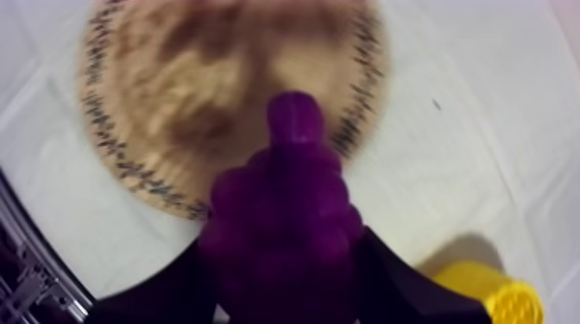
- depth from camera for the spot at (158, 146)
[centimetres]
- ~29.9 centimeters
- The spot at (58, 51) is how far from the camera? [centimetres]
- ~27.5 centimeters
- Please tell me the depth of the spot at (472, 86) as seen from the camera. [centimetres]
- ~32.5 centimeters
